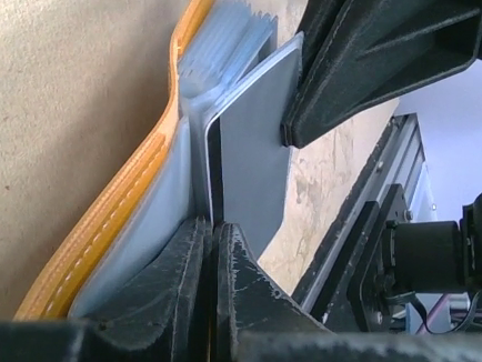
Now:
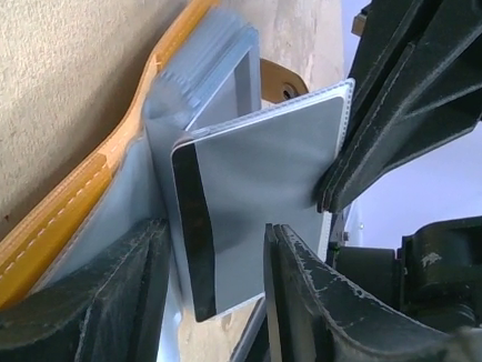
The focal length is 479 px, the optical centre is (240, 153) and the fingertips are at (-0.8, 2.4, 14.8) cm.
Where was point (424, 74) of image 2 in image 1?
[372, 4]
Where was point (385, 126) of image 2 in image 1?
[337, 58]
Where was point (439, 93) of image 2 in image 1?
[409, 28]
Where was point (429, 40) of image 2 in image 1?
out of view
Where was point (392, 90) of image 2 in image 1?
[343, 23]
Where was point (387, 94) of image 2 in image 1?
[338, 28]
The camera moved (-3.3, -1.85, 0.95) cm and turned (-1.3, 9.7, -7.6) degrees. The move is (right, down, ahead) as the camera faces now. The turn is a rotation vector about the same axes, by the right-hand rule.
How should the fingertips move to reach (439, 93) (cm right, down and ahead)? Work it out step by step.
In image 1: (409, 28)
Lens distortion: small
Without the rotation = (409, 28) rotated by (1.3, -9.7, 7.6) degrees = (338, 40)
Shift in x = 338 - 439 = -101 px
Pixels from centre = 338 - 240 = 98 px
Depth = (focal length * move right - pixels from centre * move ahead) / shift = (479 * (-3.3) - 98 * 0.95) / (-101) = (-1580.7 - 93.1) / (-101) = -1673.8 / (-101) = 16.6 cm
Right of the camera = (x - centre x) * depth / focal length = (439 - 240) * 16.6 / 479 = 6.9 cm
Down from the camera = (y - centre y) * depth / focal length = (93 - 153) * 16.6 / 479 = -2.1 cm
Offset = (right, down, depth) - fingertips = (6.9, -2.1, 16.6) - (-0.8, 2.4, 14.8) = (7.7, -4.5, 1.8) cm
Would closing now pinch that exact spot? no
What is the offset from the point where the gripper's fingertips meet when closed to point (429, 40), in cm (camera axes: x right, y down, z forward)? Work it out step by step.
In image 1: out of view, so can't triangulate
Depth ~ 15.0 cm
Right of the camera = (x - centre x) * depth / focal length = (429 - 240) * 15.0 / 479 = 5.9 cm
Down from the camera = (y - centre y) * depth / focal length = (40 - 153) * 15.0 / 479 = -3.5 cm
Offset = (right, down, depth) - fingertips = (5.9, -3.5, 15.0) - (-0.8, 2.4, 14.8) = (6.7, -5.9, 0.2) cm
Would closing now pinch that exact spot? no
